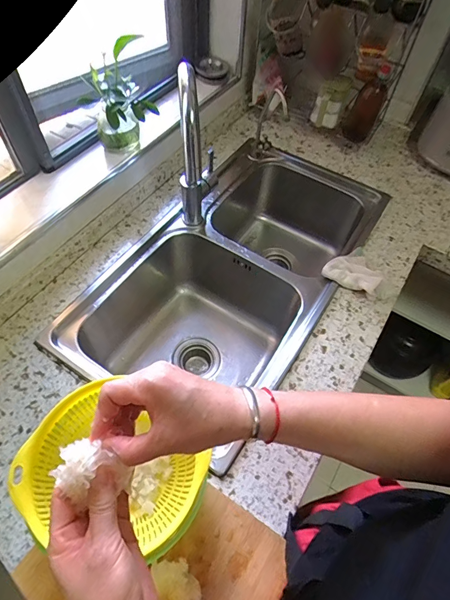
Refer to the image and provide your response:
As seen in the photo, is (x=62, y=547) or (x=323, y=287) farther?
(x=323, y=287)

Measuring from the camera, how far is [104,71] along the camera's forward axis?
2.324 ft

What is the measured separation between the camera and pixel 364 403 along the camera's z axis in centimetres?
34.0

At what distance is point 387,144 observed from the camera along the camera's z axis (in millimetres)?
1048

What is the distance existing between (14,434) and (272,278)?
0.542 metres

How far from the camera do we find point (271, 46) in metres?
0.923

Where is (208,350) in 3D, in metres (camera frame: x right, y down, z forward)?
(-0.041, 0.121, 0.922)

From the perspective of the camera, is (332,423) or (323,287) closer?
(332,423)

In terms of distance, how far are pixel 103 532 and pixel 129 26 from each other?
1121 mm

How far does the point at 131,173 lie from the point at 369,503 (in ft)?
2.393

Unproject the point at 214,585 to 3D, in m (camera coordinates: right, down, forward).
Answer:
(-0.013, 0.357, 0.480)

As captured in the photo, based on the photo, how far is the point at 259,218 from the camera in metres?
1.100

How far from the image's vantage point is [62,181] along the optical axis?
748 millimetres

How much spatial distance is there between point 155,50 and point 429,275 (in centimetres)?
94.9

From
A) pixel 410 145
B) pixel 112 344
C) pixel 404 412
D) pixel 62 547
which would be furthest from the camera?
pixel 410 145

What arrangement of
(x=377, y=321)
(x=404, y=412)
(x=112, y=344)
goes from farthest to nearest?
(x=112, y=344) > (x=377, y=321) > (x=404, y=412)

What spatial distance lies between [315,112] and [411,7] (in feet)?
0.978

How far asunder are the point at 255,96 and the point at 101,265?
62.7cm

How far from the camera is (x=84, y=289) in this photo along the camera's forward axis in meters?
0.734

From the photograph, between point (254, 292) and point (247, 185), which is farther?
point (247, 185)

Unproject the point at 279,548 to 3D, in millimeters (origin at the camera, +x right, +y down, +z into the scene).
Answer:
(72, 325, 502)

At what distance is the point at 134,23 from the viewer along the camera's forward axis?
0.957 metres

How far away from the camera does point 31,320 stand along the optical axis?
69.2 centimetres
